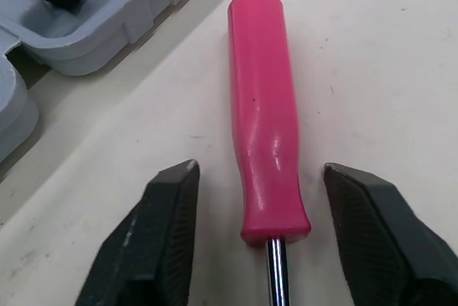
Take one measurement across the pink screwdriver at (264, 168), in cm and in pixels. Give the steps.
Physical span ≈ 1.6 cm
Edges: (240, 171), (297, 165)
Span in the image = √((297 − 240)² + (171 − 165)²) = 57 px
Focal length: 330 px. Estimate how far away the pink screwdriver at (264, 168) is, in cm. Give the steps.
Distance = focal length × physical span / span in the image = 330 × 1.6 / 57 = 9.3 cm
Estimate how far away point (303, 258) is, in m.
0.092
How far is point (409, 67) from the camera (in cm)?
11.9
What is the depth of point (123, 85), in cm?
12.0
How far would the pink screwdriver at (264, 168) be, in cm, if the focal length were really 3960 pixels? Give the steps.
Distance = focal length × physical span / span in the image = 3960 × 1.6 / 57 = 111.2 cm
